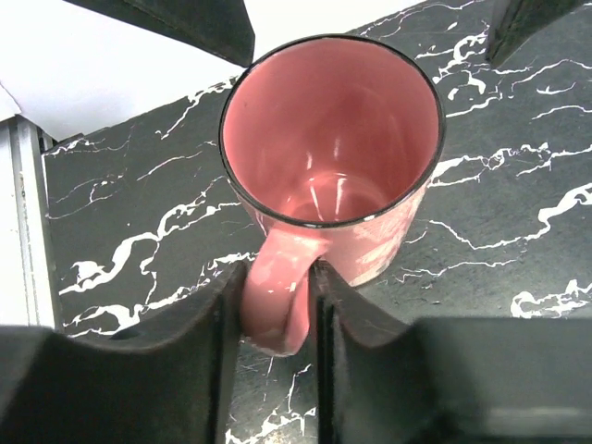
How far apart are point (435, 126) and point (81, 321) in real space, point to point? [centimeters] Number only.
24.7
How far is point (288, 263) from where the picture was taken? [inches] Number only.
4.7
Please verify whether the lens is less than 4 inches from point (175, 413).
Yes
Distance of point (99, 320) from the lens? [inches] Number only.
9.5
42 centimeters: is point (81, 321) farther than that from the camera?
No
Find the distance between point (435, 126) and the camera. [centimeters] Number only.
13.8
